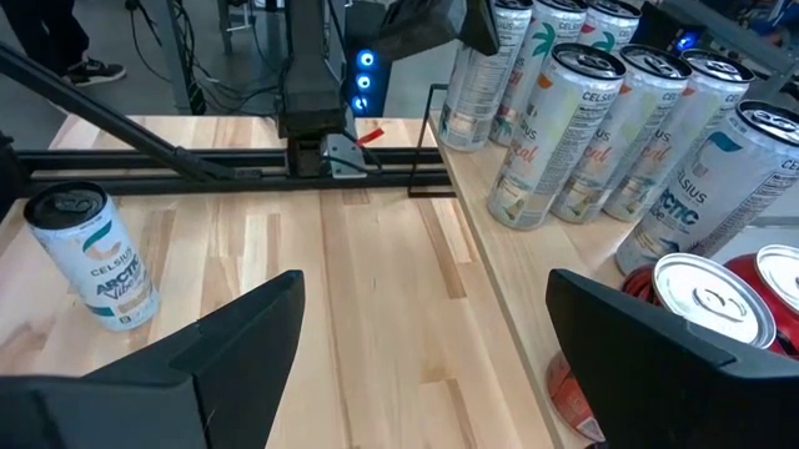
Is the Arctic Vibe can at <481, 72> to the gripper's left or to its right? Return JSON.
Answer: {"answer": "right"}
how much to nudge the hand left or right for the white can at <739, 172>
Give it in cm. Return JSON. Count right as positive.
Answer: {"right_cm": 21.1}
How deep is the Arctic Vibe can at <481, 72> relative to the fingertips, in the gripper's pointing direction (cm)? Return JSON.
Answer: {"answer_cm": 31.8}
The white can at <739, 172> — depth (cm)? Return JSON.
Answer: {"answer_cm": 25.9}
